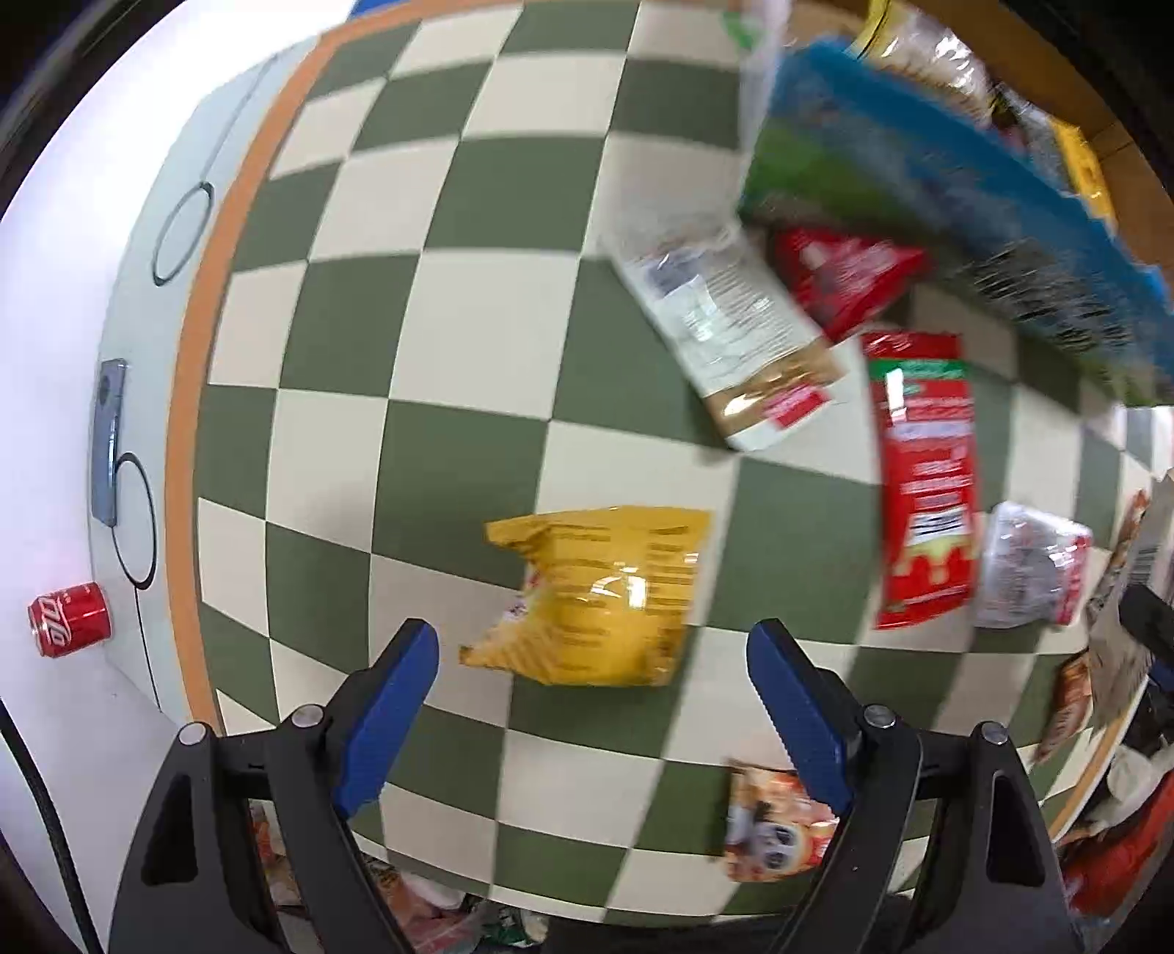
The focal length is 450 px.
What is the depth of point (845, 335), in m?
0.154
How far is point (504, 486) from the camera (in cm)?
18.1
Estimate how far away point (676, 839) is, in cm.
18.9
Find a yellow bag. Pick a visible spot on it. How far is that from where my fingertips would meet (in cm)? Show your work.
Where the fingertips would meet: at (589, 615), depth ≈ 13.1 cm
Yellow bag: at (595, 595), depth ≈ 13.7 cm
Forward = object depth - fingertip depth = 13.7 - 13.1 = 0.6 cm
Right of the fingertips ≈ 0.2 cm
Down from the fingertips ≈ -0.5 cm
Total distance = √(forward² + right² + down²) = √(0.6² + 0.2² + (-0.5)²) = 0.8 cm
